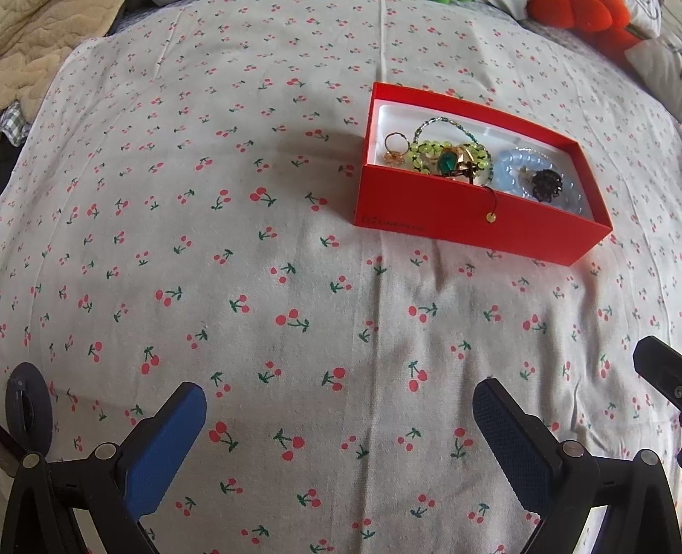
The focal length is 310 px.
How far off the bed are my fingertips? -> about 36 mm
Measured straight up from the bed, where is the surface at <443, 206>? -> about 30 mm
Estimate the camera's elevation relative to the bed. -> about 170 mm
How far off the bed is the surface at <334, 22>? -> about 19 mm
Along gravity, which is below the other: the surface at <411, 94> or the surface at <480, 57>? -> the surface at <480, 57>
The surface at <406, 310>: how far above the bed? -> about 0 mm
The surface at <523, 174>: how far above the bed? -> about 31 mm
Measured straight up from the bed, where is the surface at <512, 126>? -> about 41 mm
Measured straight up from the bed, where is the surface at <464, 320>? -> about 0 mm
